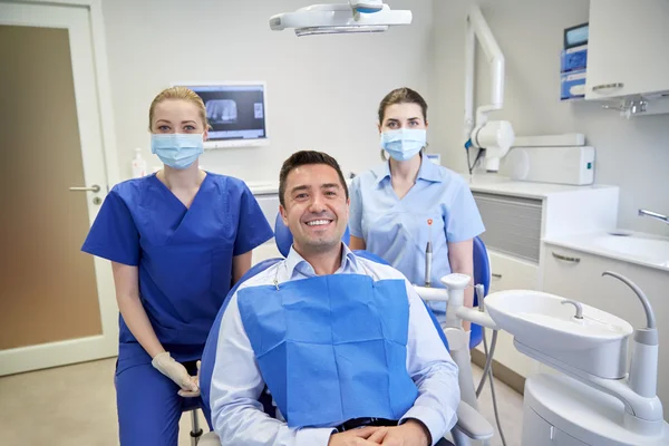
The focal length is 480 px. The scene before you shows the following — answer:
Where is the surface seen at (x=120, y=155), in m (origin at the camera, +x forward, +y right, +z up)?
(2.89, -1.29, 0.41)

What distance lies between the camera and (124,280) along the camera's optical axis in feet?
4.76

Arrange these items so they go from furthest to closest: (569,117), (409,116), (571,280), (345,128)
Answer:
(345,128), (569,117), (571,280), (409,116)

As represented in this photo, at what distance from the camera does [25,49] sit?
263 centimetres

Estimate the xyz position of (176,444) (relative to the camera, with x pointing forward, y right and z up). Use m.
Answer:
(1.36, -0.45, -0.63)

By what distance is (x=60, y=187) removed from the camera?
2803mm

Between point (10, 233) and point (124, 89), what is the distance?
1051 mm

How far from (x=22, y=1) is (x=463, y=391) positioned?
9.54 feet

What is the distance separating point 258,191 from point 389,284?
1617mm

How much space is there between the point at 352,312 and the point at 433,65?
2847 millimetres

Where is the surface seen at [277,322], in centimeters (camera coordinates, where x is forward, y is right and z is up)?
(113, -14, -24)

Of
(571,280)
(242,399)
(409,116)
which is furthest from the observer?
(571,280)

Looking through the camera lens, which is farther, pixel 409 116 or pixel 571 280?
pixel 571 280

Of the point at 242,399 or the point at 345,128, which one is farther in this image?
the point at 345,128

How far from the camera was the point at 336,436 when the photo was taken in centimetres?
103

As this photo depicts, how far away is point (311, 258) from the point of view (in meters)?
1.25

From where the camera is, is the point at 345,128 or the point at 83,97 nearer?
the point at 83,97

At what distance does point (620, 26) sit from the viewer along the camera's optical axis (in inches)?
75.1

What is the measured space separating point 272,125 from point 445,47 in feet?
4.49

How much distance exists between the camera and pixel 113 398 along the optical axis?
254cm

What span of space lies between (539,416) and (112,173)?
259cm

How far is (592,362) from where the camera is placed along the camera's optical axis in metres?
1.07

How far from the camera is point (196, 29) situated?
2.95 meters
